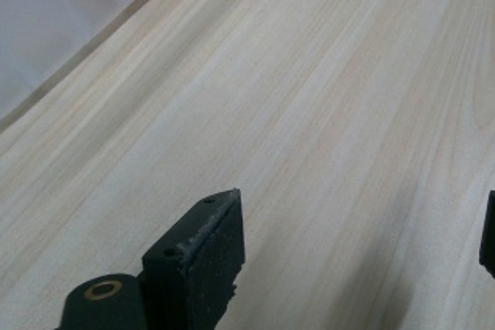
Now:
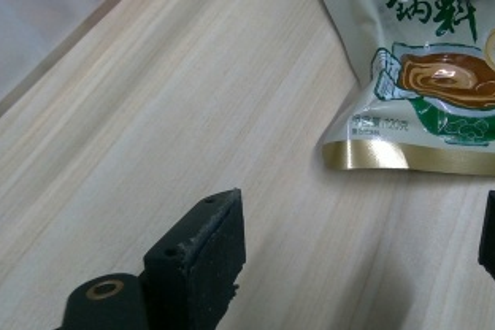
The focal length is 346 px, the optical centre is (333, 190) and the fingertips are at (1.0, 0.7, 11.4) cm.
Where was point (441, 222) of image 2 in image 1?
[461, 217]
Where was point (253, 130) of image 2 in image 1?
[281, 120]
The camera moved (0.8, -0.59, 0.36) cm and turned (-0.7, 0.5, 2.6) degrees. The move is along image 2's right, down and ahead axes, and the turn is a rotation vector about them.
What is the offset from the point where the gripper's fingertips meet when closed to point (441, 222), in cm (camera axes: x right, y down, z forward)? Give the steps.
In image 1: (461, 217)
Lens distortion: small
Without the rotation = (461, 217) rotated by (0.7, -0.5, -2.6) degrees = (458, 207)
Disparity in x = 458 - 441 = 17 px
Pixels from centre = 458 - 333 = 125 px
Depth = (focal length × move right - pixels from centre × move ahead) / disparity = (346 × 0.8 - 125 × 0.36) / 17 = (276.8 - 45) / 17 = 231.8 / 17 = 13.6 cm
Right of the camera = (x - centre x) × depth / focal length = (441 - 333) × 13.6 / 346 = 4.2 cm
Down from the camera = (y - centre y) × depth / focal length = (222 - 190) × 13.6 / 346 = 1.3 cm
From the fingertips = (right, down, depth) - fingertips = (4.2, 1.3, 13.6) - (1.0, 0.7, 11.4) = (3.2, 0.6, 2.2) cm
Is that point where the fingertips would close? no
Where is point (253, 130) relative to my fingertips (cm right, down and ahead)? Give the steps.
In image 1: (281, 120)
Lens distortion: small
Without the rotation = (281, 120) rotated by (0.7, -0.5, -2.6) degrees = (275, 118)
Disparity in x = 275 - 253 = 22 px
Pixels from centre = 275 - 333 = -58 px
Depth = (focal length × move right - pixels from centre × move ahead) / disparity = (346 × 0.8 - (-58) × 0.36) / 22 = (276.8 - (-20.88)) / 22 = 297.68 / 22 = 13.5 cm
Right of the camera = (x - centre x) × depth / focal length = (253 - 333) × 13.5 / 346 = -3.1 cm
Down from the camera = (y - centre y) × depth / focal length = (130 - 190) × 13.5 / 346 = -2.3 cm
From the fingertips = (right, down, depth) - fingertips = (-3.1, -2.3, 13.5) - (1.0, 0.7, 11.4) = (-4.1, -3.0, 2.1) cm
Is that point where the fingertips would close? no
